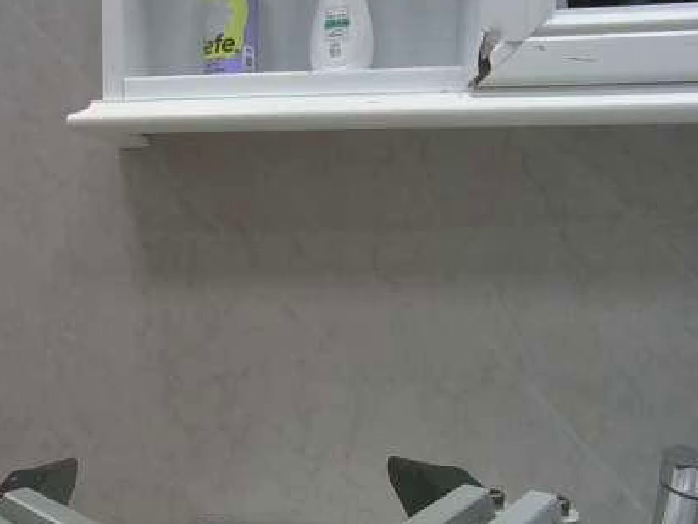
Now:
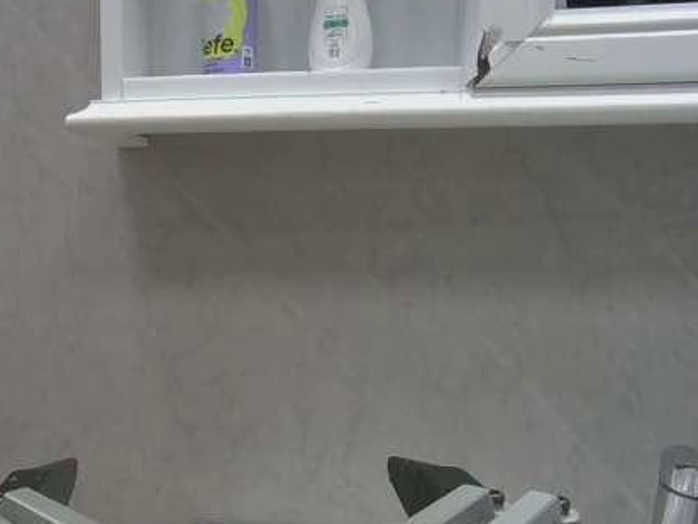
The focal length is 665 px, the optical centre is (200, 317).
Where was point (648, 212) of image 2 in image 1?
[648, 212]
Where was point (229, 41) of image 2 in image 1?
[230, 41]
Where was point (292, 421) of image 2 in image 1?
[292, 421]
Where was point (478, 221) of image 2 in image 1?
[479, 221]
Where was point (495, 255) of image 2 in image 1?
[496, 255]
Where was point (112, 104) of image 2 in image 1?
[113, 103]
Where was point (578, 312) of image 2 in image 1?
[579, 312]
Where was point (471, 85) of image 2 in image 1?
[472, 85]
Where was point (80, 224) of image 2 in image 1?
[81, 224]
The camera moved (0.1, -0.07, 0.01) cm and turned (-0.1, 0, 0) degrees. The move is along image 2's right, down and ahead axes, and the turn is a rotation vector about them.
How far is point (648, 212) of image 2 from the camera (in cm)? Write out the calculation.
Match in image 1: (648, 212)
Lens distortion: small
Corrected for the turn = (648, 212) rotated by (0.1, 0, 0) degrees = (648, 211)
Shift in y = 211 - 212 = -1 px, too small to triangulate
Depth ≈ 54.4 cm
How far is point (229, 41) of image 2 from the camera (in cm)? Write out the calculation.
Match in image 1: (230, 41)
Lens distortion: small
Corrected for the turn = (230, 41) rotated by (0.1, 0, 0) degrees = (230, 40)
Shift in x = 230 - 229 = 1 px, too small to triangulate
Depth ≈ 52.0 cm
